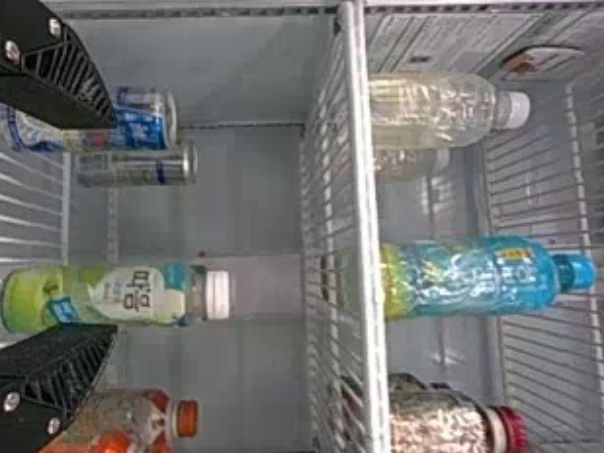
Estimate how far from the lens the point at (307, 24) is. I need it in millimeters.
About 365 mm.
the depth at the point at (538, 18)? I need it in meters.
About 0.387 m.
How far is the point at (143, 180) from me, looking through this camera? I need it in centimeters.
About 46.6 cm.
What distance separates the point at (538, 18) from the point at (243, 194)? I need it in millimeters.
About 412 mm.
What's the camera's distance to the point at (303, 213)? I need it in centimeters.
About 61.7 cm.
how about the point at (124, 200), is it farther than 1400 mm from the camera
Nope.
